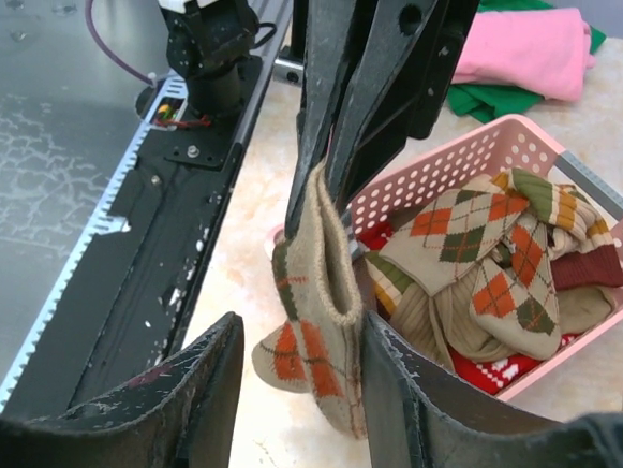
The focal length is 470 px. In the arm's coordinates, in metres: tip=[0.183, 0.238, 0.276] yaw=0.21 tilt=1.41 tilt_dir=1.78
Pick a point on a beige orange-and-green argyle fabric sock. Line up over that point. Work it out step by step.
Beige orange-and-green argyle fabric sock: pixel (327, 328)
Spot straight below the gripper: (300, 331)
Gap right in the image ≈ 0.008 m
Gap up in the image ≈ -0.004 m
Image right, in the arm's axes = (cos(yaw), sin(yaw)) = (cos(0.21), sin(0.21)) = (0.978, 0.208)
Image up, in the arm's axes = (-sin(yaw), cos(yaw)) = (-0.208, 0.978)
Move = gap right · image right + gap up · image up = 0.008 · (0.978, 0.208) + (-0.004) · (-0.208, 0.978) = (0.009, -0.002) m
Target = tip + move = (0.183, 0.238) + (0.009, -0.002) = (0.192, 0.236) m
Length of the move = √(0.009² + (-0.002)²) = 0.009 m
Lined up before the move (within 0.02 m)? 0.009 < 0.02, so yes
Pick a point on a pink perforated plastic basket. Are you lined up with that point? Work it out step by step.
Pink perforated plastic basket: pixel (507, 144)
Spot straight below the gripper: (300, 331)
Gap right in the image ≈ 0.211 m
Gap up in the image ≈ 0.285 m
Image right, in the arm's axes = (cos(yaw), sin(yaw)) = (cos(0.21), sin(0.21)) = (0.978, 0.208)
Image up, in the arm's axes = (-sin(yaw), cos(yaw)) = (-0.208, 0.978)
Move = gap right · image right + gap up · image up = 0.211 · (0.978, 0.208) + 0.285 · (-0.208, 0.978) = (0.147, 0.323) m
Target = tip + move = (0.183, 0.238) + (0.147, 0.323) = (0.330, 0.561) m
Length of the move = √(0.147² + 0.323²) = 0.355 m
Lined up (within 0.02 m)? 0.355 ≥ 0.02, so no
